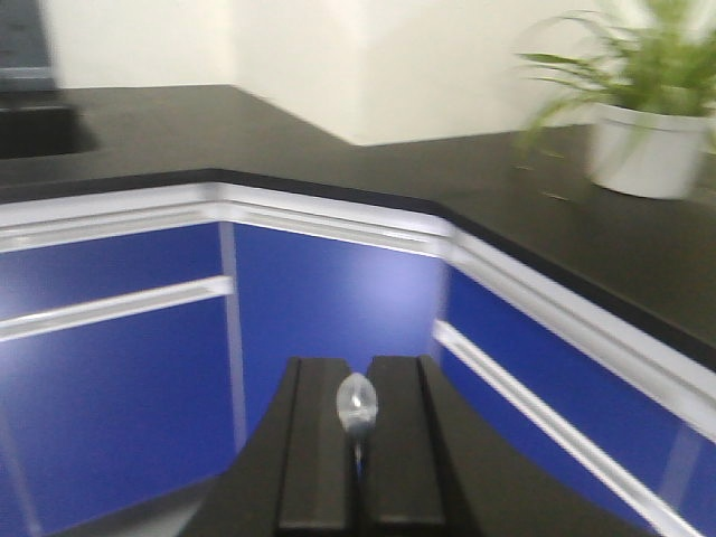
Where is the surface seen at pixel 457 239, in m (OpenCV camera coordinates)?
(0.150, -0.016, 0.828)

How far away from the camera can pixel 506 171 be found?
3.282ft

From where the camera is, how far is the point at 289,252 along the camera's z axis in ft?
3.029

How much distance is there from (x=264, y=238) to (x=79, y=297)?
298 mm

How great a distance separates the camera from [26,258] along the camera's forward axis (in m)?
0.811

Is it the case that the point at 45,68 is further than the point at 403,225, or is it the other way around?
the point at 45,68

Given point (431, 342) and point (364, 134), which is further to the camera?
point (364, 134)

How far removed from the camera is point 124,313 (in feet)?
2.944

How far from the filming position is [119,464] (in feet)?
3.270

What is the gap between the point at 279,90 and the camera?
136.7 cm

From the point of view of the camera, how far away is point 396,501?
0.240 feet

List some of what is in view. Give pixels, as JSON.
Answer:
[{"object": "transparent chemical", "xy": [356, 404]}]

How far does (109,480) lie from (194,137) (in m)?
0.649

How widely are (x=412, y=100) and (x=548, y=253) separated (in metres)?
0.571

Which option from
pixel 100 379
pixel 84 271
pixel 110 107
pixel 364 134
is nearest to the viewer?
pixel 84 271

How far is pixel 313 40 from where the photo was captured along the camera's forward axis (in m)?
1.167

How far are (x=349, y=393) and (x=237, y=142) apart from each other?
1.000 meters

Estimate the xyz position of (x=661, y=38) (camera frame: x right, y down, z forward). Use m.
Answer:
(0.479, -0.334, 0.877)
